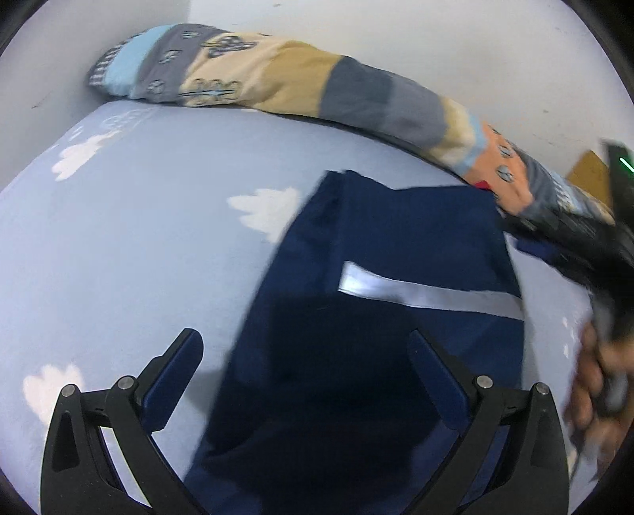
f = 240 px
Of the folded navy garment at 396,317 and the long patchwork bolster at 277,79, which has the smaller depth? The folded navy garment
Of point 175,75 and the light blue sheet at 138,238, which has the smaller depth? The light blue sheet at 138,238
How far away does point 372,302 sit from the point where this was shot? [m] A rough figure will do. 0.15m
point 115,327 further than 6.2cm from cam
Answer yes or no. Yes
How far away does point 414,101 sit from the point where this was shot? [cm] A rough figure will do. 31cm
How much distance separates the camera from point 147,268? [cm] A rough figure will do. 17cm
